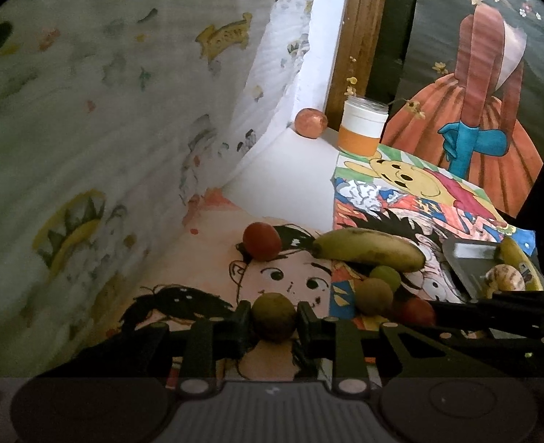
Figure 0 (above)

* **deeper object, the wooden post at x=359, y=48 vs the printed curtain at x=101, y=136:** The wooden post
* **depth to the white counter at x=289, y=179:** 345 millimeters
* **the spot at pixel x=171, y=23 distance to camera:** 91 millimeters
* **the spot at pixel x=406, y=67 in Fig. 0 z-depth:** 606 millimeters
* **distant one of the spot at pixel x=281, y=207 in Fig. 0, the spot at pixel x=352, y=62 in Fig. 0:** The spot at pixel x=352, y=62 in Fig. 0
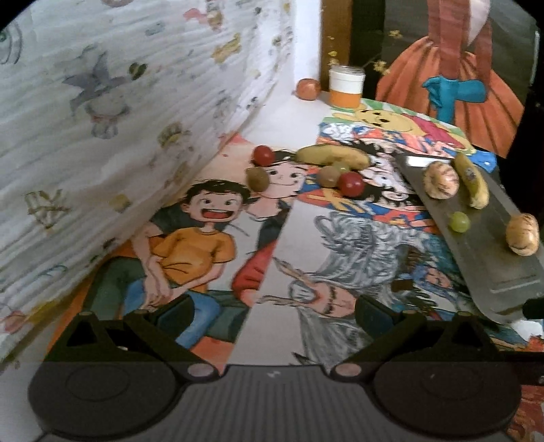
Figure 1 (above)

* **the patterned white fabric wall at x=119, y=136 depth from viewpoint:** 157 millimeters
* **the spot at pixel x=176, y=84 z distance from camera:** 192 millimeters
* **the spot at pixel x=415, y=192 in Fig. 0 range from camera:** 402 millimeters
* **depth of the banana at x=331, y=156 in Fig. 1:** 325 millimeters
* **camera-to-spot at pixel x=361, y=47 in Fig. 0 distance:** 454 millimeters
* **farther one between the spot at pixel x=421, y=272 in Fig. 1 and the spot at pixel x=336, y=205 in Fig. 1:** The spot at pixel x=336, y=205 in Fig. 1
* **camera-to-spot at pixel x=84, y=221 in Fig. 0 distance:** 85 millimeters
